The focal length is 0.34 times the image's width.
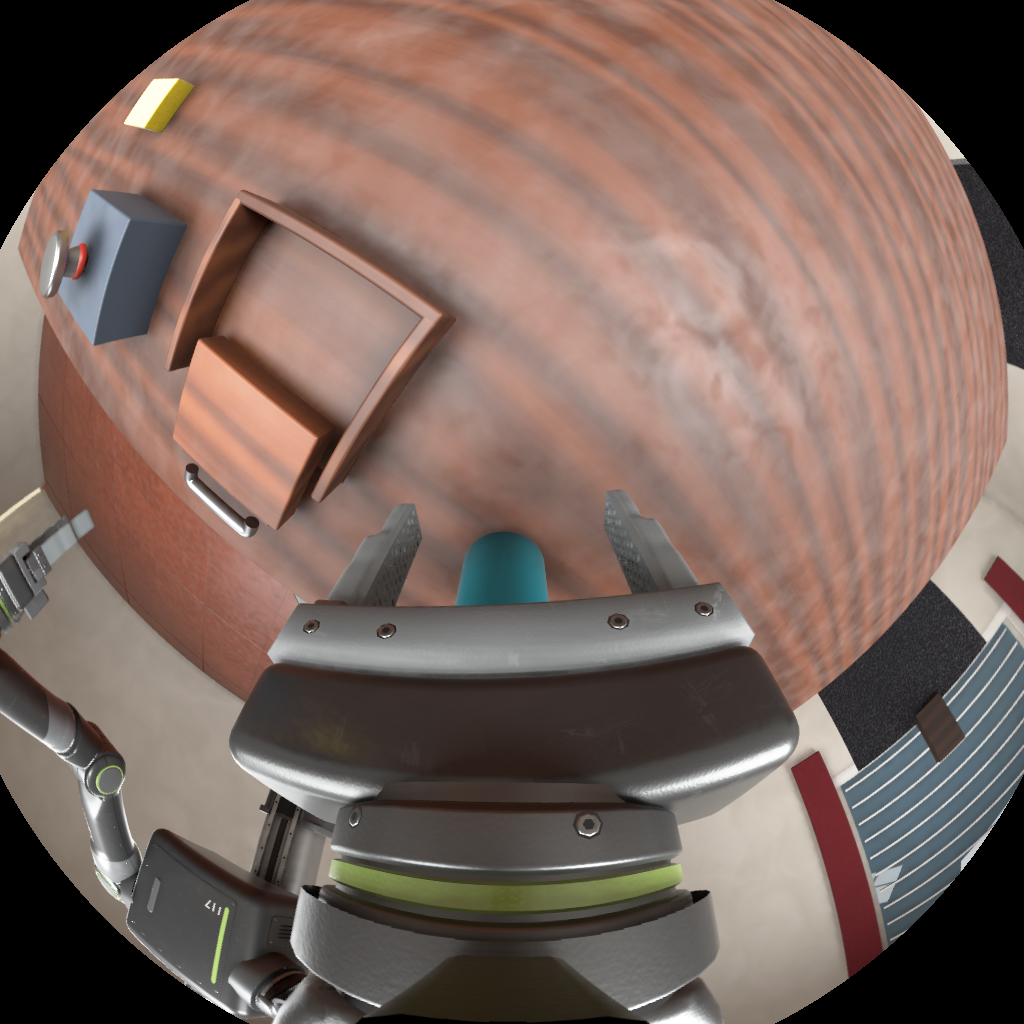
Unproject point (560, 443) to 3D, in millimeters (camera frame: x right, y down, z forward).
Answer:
(29, -41, 202)

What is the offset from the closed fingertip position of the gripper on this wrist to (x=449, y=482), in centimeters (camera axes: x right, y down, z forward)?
(-3.8, -2.0, 5.0)

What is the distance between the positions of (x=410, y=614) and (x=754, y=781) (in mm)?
81

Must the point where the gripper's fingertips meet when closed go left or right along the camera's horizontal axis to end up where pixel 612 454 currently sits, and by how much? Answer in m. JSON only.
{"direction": "right", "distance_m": 0.062}

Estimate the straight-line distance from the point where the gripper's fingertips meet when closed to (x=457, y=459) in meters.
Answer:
0.063

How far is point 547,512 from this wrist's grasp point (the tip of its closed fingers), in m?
0.064

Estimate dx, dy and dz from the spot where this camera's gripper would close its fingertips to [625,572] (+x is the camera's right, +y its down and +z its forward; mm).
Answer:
(44, 22, -36)

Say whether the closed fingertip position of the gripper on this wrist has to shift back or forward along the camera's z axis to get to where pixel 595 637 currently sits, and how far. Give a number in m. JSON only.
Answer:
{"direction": "back", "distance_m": 0.098}

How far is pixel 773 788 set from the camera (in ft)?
4.358

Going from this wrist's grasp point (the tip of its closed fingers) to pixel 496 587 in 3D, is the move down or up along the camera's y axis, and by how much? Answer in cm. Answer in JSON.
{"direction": "down", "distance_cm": 3.8}

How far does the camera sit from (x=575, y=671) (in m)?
0.060

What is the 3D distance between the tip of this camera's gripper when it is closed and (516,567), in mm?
43

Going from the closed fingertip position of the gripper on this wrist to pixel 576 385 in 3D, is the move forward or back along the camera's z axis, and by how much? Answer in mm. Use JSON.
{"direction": "forward", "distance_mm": 21}

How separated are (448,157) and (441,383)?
0.141 metres

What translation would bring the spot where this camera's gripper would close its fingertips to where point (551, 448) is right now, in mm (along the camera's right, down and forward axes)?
(24, -39, 39)

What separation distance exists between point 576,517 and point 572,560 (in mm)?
35

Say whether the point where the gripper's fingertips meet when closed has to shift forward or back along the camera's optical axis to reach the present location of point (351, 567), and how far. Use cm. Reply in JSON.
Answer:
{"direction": "back", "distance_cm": 4.9}

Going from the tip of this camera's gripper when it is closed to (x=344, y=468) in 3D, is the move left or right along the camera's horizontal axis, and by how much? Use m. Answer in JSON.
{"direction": "left", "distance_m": 0.097}

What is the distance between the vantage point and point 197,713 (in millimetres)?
1551

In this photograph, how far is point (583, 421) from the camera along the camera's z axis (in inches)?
7.68
